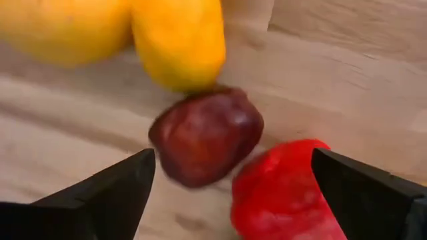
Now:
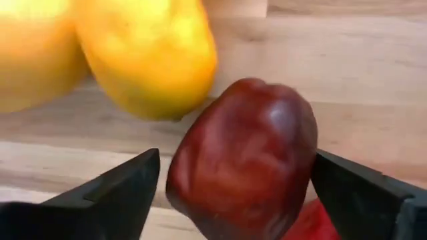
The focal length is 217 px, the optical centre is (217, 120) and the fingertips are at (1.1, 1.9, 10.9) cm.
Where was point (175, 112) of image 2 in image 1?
[191, 89]
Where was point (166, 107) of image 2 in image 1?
[186, 83]
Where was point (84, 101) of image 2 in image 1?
[117, 66]
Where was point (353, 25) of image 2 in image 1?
[325, 50]
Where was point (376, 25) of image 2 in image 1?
[340, 53]
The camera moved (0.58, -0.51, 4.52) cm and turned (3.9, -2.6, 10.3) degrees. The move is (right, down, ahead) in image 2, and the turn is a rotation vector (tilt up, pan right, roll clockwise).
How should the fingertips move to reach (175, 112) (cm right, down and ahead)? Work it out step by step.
Match in image 1: (191, 89)
Lens distortion: small
Corrected for the turn = (191, 89) rotated by (-3.9, 2.6, -10.3) degrees = (197, 108)
Shift in x = 197 - 175 = 22 px
Pixels from centre = 197 - 217 = -20 px
Depth = (focal length × move right - pixels from centre × move ahead) / shift = (217 × 0.58 - (-20) × 4.52) / 22 = (125.86 - (-90.4)) / 22 = 216.26 / 22 = 9.8 cm
Right of the camera = (x - centre x) × depth / focal length = (175 - 217) × 9.8 / 217 = -1.9 cm
Down from the camera = (y - centre y) × depth / focal length = (112 - 120) × 9.8 / 217 = -0.4 cm
From the fingertips = (right, down, depth) - fingertips = (-1.9, -0.4, 9.8) - (1.1, 1.9, 10.9) = (-3.0, -2.3, -1.1) cm
If I closed now, would that point be between the fingertips? no
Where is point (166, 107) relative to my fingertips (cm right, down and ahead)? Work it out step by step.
Match in image 1: (186, 83)
Lens distortion: small
Corrected for the turn = (186, 83) rotated by (-3.9, 2.6, -10.3) degrees = (191, 103)
Shift in x = 191 - 166 = 25 px
Pixels from centre = 191 - 217 = -26 px
Depth = (focal length × move right - pixels from centre × move ahead) / shift = (217 × 0.58 - (-26) × 4.52) / 25 = (125.86 - (-117.52)) / 25 = 243.38 / 25 = 9.7 cm
Right of the camera = (x - centre x) × depth / focal length = (166 - 217) × 9.7 / 217 = -2.3 cm
Down from the camera = (y - centre y) × depth / focal length = (107 - 120) × 9.7 / 217 = -0.6 cm
From the fingertips = (right, down, depth) - fingertips = (-2.3, -0.6, 9.7) - (1.1, 1.9, 10.9) = (-3.4, -2.5, -1.2) cm
If I closed now, would that point be between the fingertips? no
